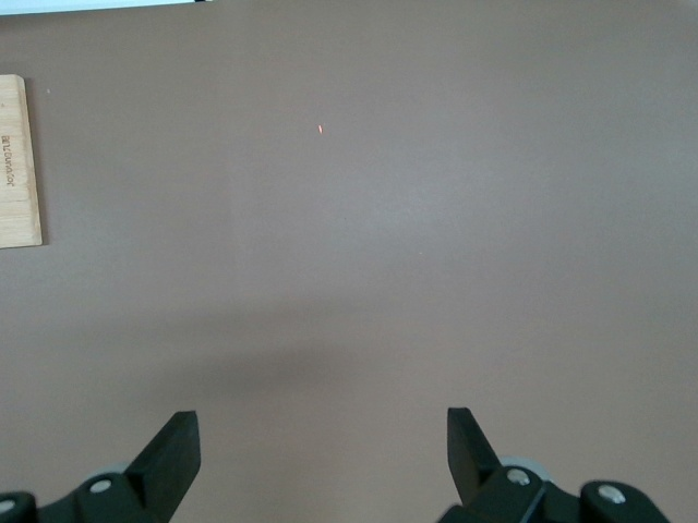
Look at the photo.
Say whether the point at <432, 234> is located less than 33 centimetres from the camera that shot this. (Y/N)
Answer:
N
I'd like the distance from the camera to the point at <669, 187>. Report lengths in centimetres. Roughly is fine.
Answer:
Estimated at 63 centimetres.
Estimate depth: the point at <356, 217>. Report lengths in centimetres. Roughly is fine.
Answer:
Depth: 62 centimetres.
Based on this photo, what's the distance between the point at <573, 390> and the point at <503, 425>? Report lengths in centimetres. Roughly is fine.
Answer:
Straight line: 12 centimetres.
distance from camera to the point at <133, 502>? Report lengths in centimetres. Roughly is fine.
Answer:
The camera is 10 centimetres from the point at <133, 502>.
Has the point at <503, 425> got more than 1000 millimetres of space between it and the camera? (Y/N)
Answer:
N
